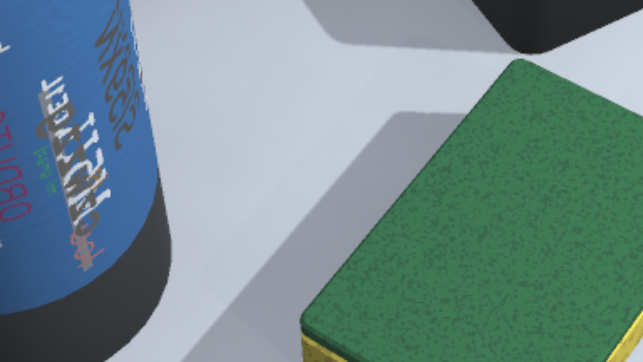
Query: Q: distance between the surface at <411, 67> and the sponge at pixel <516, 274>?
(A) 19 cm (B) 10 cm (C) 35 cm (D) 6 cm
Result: B
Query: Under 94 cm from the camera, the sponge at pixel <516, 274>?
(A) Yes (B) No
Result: A
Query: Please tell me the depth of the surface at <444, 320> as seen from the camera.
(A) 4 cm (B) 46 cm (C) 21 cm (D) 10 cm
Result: B
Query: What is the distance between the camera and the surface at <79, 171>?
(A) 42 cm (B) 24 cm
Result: A
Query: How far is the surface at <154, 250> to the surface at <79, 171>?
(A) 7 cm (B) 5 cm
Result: A
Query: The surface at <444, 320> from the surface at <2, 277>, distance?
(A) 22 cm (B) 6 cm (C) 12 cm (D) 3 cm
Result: C
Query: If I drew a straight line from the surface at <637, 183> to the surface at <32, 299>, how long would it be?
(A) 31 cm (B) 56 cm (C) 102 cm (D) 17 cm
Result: D
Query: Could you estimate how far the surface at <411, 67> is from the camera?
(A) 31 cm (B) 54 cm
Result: B
